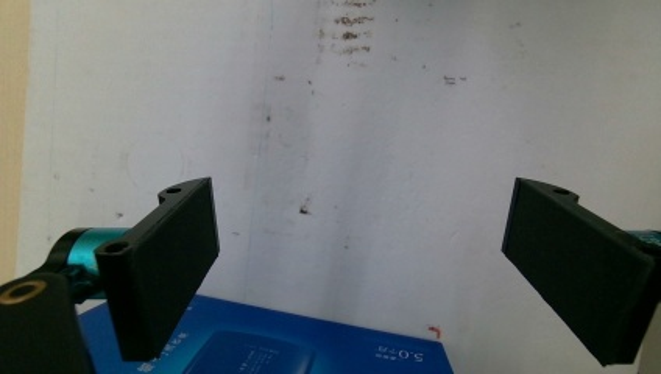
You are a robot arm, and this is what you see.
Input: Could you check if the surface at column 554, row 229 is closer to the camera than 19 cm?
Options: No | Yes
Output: Yes
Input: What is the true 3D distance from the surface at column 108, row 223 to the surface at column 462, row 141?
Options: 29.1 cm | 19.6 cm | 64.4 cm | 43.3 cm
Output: 29.1 cm
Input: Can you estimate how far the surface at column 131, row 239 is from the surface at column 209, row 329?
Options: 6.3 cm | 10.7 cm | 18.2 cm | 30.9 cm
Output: 18.2 cm
